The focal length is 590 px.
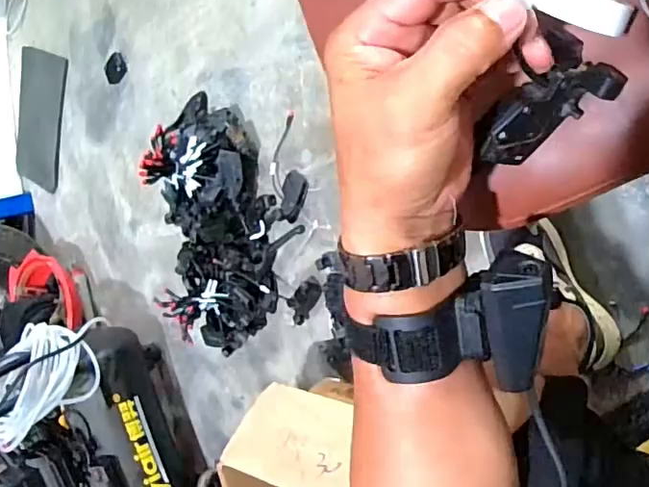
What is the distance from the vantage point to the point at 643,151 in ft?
0.94

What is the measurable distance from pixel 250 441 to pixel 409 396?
0.59m

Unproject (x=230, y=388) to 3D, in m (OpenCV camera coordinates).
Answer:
(-0.213, 0.295, 1.214)

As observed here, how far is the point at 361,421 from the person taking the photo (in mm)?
309

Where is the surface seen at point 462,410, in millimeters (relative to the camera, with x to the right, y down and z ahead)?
(66, 84, 285)

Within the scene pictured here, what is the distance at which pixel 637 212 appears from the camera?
2.252 feet

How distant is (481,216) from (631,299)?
0.49 meters

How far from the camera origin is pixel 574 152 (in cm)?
30.0

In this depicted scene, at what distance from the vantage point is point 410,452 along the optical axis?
28.8 cm

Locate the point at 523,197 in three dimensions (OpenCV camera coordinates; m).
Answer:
(0.115, -0.027, 0.329)

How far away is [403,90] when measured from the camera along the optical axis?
21.8cm

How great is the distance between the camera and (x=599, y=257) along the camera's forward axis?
731 millimetres

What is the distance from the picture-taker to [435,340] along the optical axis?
10.81 inches

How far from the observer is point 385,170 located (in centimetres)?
23.7
